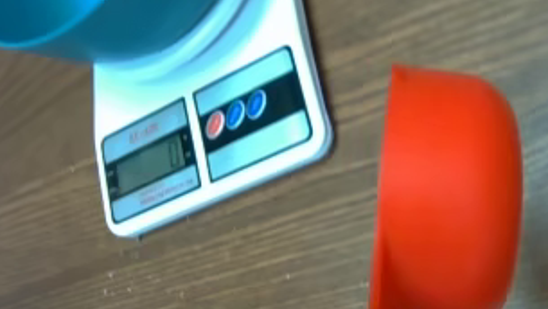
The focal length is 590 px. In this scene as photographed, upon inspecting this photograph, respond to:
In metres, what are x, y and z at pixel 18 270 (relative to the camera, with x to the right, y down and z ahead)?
(-0.168, 0.078, 0.433)

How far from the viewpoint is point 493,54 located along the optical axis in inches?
10.61

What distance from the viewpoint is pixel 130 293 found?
1.202 ft

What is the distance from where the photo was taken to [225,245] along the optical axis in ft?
1.098

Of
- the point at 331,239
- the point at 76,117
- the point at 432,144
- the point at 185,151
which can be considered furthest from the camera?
the point at 76,117

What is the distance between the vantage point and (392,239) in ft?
0.362

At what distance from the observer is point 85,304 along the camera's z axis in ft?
1.267

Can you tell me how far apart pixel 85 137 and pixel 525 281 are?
314 mm

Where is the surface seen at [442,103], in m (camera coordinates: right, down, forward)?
(0.038, -0.012, 0.127)

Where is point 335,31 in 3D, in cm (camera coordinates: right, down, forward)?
(3.6, -7.0, 33.0)

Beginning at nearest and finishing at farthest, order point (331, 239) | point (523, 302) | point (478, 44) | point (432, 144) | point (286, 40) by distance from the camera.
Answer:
point (432, 144) < point (523, 302) < point (478, 44) < point (331, 239) < point (286, 40)

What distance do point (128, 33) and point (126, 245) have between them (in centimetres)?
13.8

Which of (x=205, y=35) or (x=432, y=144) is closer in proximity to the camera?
(x=432, y=144)

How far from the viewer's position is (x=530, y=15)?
0.263m

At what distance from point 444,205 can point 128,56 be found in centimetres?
25.3

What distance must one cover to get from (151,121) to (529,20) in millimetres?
221

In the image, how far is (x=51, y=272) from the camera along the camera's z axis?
41.3 centimetres

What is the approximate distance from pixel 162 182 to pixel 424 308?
0.254 metres

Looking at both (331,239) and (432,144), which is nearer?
(432,144)

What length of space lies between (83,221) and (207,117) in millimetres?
127

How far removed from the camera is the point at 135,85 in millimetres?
377

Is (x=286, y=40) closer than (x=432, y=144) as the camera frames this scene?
No

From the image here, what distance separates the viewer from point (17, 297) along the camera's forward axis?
0.426 meters
